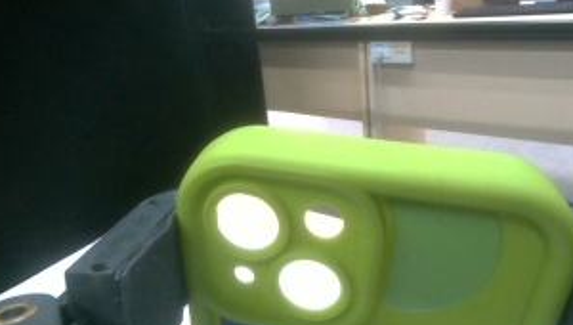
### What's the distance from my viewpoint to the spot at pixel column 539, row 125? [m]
Maybe 1.395 m.

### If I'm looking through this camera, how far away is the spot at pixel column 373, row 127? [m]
The depth is 1.804 m.

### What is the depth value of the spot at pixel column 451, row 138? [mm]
2290 mm, roughly.

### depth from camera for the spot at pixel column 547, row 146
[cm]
207.2 cm or so.

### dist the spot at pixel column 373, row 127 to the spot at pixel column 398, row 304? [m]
Around 1.769 m.

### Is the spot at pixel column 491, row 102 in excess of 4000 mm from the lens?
No

